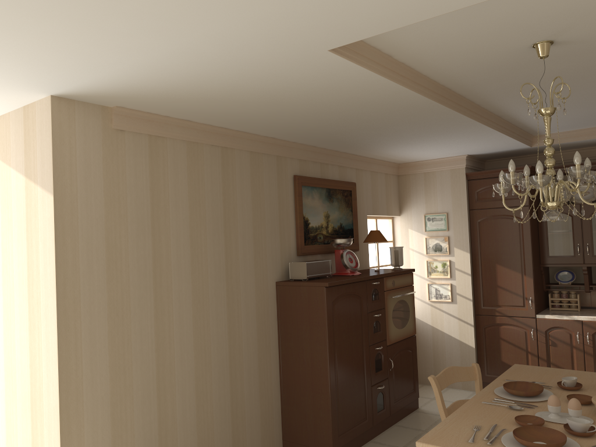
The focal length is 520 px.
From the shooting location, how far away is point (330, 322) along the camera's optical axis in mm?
3860

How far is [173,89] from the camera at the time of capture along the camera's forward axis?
2.74 meters

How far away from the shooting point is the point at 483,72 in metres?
3.01

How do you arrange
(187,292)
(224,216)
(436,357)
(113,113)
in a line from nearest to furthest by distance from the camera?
(113,113) → (187,292) → (224,216) → (436,357)

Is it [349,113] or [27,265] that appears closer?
[27,265]

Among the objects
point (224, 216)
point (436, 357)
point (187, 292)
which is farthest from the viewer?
point (436, 357)

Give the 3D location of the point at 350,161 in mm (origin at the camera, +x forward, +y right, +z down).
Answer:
(5117, 522, -614)

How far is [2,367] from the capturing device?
309cm

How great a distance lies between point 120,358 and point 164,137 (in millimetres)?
1394

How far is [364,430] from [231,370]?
1.27 meters

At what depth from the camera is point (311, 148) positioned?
4571mm

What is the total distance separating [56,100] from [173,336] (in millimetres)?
1560

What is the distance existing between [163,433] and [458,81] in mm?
2837

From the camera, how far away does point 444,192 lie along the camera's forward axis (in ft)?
18.5

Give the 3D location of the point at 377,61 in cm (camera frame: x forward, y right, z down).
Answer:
(260, 40, -82)

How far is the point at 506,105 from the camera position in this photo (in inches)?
150

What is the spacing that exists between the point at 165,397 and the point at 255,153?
1891 millimetres

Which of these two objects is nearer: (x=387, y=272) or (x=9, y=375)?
(x=9, y=375)

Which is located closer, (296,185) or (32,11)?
(32,11)

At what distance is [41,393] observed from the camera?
2809 millimetres

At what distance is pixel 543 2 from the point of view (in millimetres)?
2123

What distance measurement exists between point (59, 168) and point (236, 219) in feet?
4.48

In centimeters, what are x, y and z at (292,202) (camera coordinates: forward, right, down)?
(436, -5, -18)
